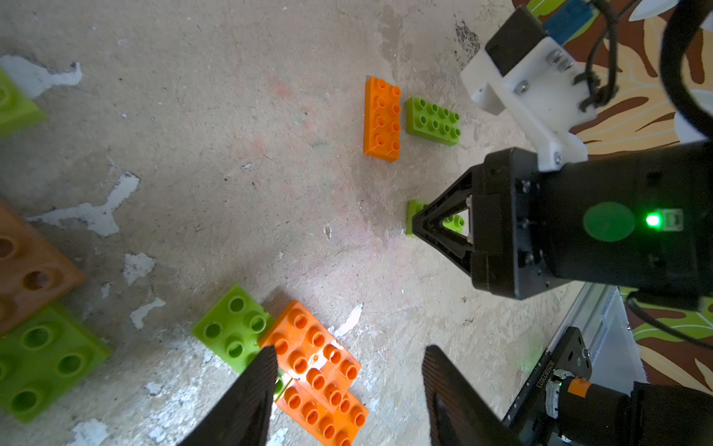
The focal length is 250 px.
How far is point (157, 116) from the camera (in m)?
0.144
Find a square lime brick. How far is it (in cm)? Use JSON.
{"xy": [231, 327], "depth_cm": 14.2}
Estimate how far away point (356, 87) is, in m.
0.218
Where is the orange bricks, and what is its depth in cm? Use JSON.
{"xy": [316, 359], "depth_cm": 15.5}
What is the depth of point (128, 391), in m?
0.125
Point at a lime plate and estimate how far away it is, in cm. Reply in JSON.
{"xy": [433, 119], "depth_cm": 24.9}
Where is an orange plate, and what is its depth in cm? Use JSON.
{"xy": [381, 119], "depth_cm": 21.1}
